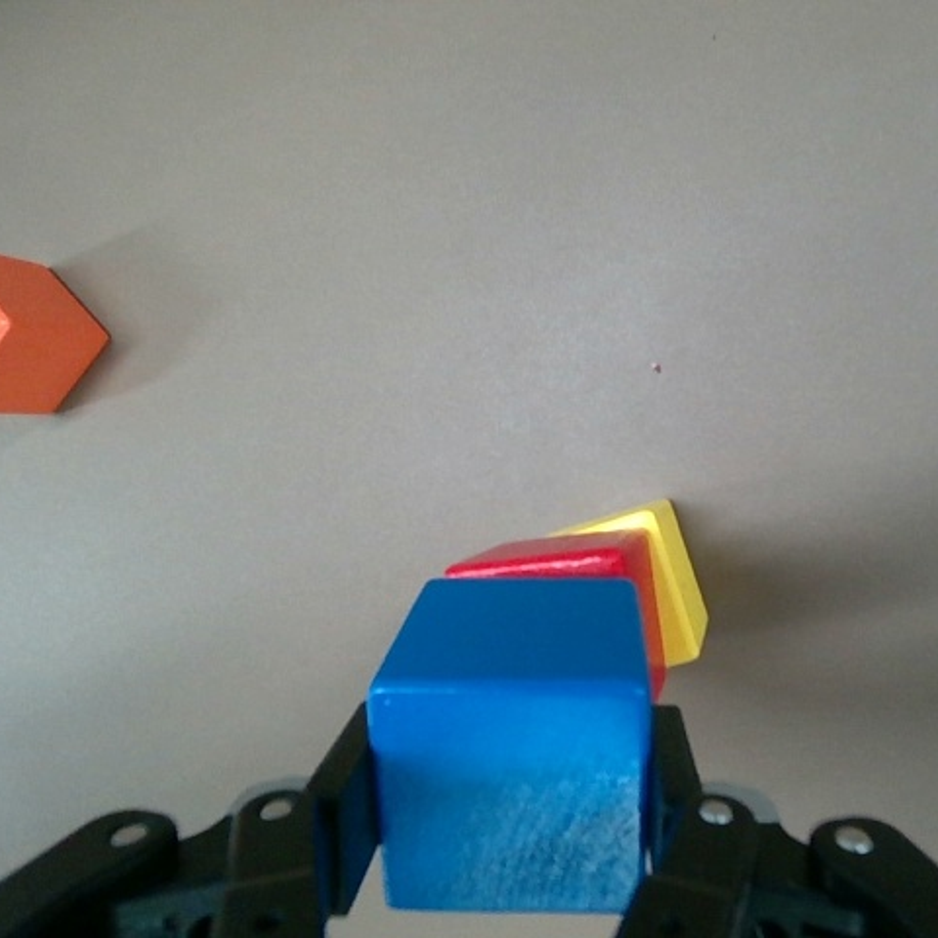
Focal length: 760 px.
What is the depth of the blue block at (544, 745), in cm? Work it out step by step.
Real size: about 5.0 cm
Opposite edges: (372, 745), (649, 745)
Size in pixels = 649 - 372 = 277 px
Depth = focal length * real size / size in pixels = 760 * 5.0 / 277 = 13.7 cm
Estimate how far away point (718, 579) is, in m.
0.283
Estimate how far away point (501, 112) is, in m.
0.295
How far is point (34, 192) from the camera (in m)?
0.350
